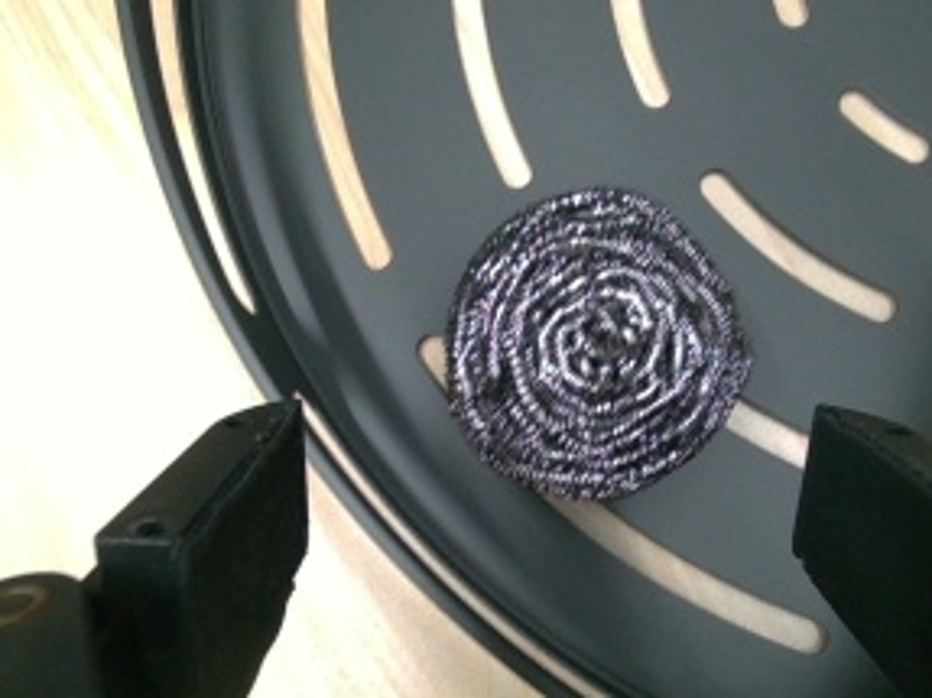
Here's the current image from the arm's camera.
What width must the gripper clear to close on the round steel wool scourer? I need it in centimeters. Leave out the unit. 5.8
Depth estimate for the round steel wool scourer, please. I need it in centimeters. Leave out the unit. 13.2
